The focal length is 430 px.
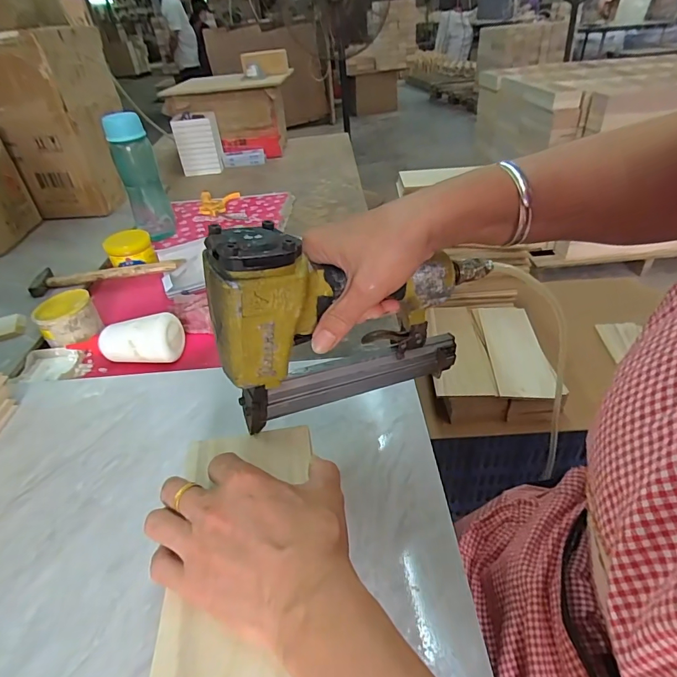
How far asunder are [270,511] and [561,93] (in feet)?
6.05

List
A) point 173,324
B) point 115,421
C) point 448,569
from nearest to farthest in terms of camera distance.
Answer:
point 448,569
point 115,421
point 173,324

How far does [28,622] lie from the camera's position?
32.4 centimetres

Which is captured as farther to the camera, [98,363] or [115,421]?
[98,363]

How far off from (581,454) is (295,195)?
0.85m

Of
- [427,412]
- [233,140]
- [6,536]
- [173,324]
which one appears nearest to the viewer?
[6,536]

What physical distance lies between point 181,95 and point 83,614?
140.6 centimetres

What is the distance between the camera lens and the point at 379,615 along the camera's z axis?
20.7cm

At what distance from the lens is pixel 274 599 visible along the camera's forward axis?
230 mm

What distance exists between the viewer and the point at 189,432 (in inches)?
17.91

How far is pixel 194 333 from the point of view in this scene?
2.073 ft

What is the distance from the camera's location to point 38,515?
0.39 m

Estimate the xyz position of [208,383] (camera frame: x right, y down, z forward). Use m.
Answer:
(-0.157, 0.054, 0.515)

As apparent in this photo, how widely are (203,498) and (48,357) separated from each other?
0.48m

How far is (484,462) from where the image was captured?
857 millimetres

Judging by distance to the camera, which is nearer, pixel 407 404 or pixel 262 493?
pixel 262 493

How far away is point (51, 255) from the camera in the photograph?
0.86 m

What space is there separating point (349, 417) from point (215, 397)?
0.16m

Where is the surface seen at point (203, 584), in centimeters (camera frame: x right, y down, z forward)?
(-7.8, 14.4, 24.9)

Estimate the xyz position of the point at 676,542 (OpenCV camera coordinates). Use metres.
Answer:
(0.113, 0.068, 0.143)

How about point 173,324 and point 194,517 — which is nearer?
point 194,517

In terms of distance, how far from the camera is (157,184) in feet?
3.03

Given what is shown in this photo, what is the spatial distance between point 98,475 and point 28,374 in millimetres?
264
